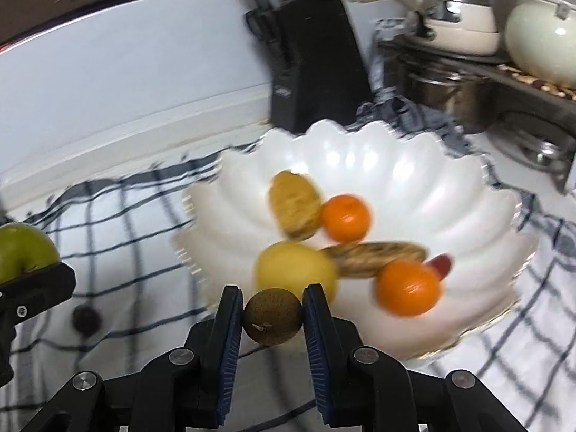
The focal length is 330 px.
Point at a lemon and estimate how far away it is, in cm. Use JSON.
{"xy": [293, 271], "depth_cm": 20.8}
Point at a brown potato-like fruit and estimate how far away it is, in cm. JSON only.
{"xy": [294, 204], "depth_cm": 29.6}
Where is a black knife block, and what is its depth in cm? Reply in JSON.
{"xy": [314, 52], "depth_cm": 41.4}
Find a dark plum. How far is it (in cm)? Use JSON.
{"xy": [86, 318], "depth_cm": 25.3}
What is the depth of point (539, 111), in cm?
42.2
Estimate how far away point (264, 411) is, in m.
0.185
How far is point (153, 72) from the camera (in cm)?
44.9
